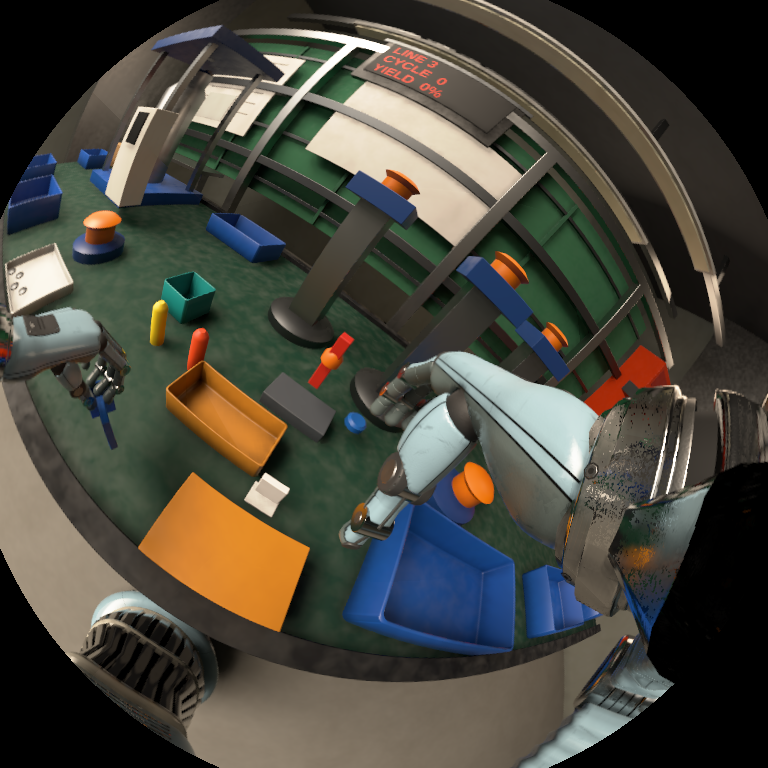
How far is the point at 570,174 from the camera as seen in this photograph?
3.178ft

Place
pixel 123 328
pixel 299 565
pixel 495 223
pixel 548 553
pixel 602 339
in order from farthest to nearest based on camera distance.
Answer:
pixel 602 339 > pixel 495 223 > pixel 548 553 > pixel 123 328 > pixel 299 565

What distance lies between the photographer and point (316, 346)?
762 mm

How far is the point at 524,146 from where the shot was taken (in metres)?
2.15

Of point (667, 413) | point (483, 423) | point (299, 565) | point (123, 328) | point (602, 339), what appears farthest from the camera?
point (602, 339)

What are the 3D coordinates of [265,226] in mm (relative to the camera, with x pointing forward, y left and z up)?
(3433, 2054, 2730)

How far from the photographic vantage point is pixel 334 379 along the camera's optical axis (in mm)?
732

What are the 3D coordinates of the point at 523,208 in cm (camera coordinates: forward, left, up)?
(130.9, -100.7, 126.7)

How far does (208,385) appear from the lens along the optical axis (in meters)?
0.43

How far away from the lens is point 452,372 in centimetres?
12.2

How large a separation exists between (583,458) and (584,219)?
7.534 feet

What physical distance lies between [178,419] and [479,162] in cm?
199.8

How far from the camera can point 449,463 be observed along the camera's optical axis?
106mm

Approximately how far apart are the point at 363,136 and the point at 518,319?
1.73 m

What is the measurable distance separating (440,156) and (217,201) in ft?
15.09

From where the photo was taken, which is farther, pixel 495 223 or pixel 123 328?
pixel 495 223

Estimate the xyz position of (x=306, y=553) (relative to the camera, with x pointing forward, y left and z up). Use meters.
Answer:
(0.291, 0.111, -0.242)

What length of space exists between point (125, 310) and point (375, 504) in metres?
0.70

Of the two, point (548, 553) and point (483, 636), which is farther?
point (548, 553)

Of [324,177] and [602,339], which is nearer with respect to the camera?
[324,177]

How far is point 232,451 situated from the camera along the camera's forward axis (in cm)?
35.2

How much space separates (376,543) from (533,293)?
1.95 meters

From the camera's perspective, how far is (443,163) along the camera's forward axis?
1168 millimetres
